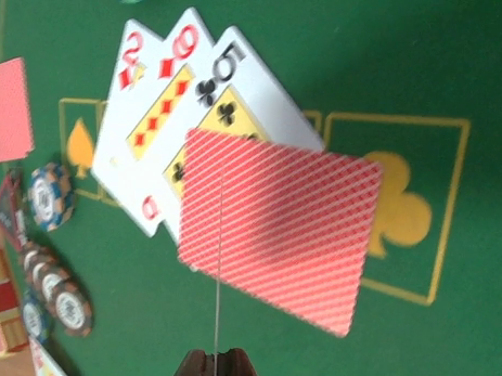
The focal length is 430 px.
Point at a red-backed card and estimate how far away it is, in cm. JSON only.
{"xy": [290, 211], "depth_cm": 15.7}
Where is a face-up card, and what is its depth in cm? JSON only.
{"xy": [236, 98], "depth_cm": 16.5}
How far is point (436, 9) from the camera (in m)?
0.12
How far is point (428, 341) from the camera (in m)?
0.13
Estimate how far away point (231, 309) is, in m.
0.19
